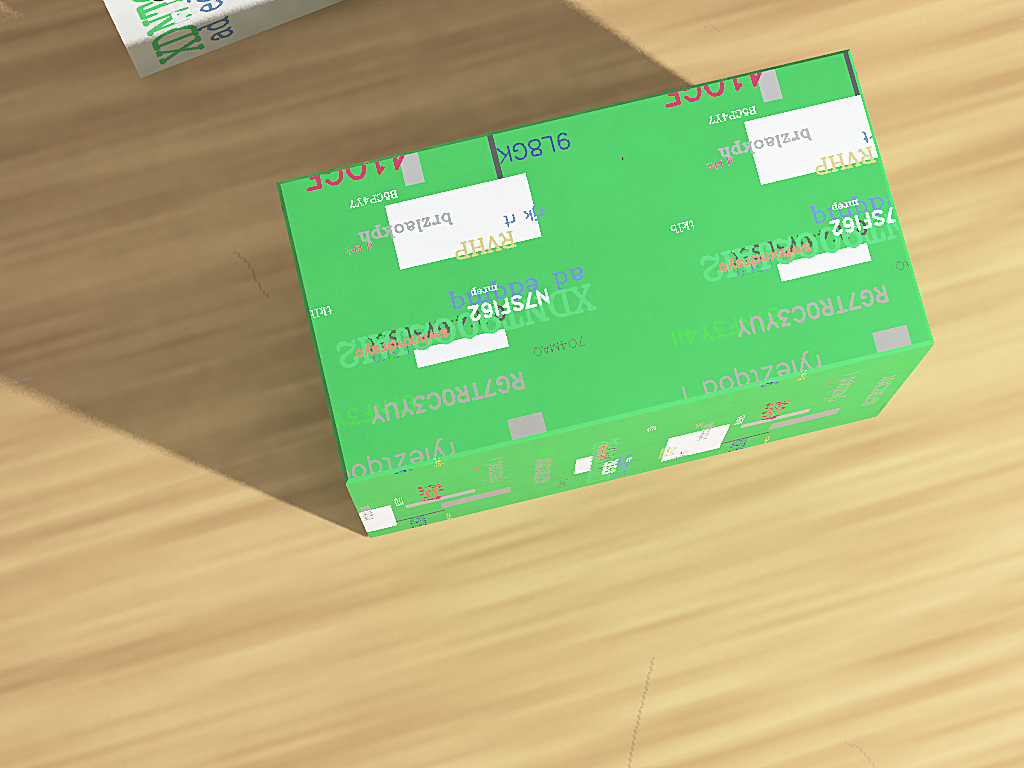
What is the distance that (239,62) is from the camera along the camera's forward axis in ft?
1.83

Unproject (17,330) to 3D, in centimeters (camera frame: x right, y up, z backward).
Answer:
(-11.4, 1.2, -54.4)

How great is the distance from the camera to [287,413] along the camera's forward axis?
53.9 centimetres

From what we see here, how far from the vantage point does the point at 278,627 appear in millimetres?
530

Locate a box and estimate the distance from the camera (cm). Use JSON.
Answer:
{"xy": [605, 292], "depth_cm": 46.5}

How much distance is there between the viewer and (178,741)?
524 mm

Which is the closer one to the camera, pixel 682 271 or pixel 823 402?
pixel 682 271

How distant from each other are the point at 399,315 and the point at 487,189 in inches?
1.22

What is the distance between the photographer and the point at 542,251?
0.47 meters

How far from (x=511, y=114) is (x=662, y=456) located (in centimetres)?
9.3

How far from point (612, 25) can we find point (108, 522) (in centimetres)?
16.6

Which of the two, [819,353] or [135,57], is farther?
[135,57]

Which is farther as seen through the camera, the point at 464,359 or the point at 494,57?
the point at 494,57

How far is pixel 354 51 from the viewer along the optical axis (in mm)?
557

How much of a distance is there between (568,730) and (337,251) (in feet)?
0.42

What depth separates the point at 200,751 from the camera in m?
0.52

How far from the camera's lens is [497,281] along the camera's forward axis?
0.47 m

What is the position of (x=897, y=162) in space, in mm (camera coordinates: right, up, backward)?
(90, 52, -551)
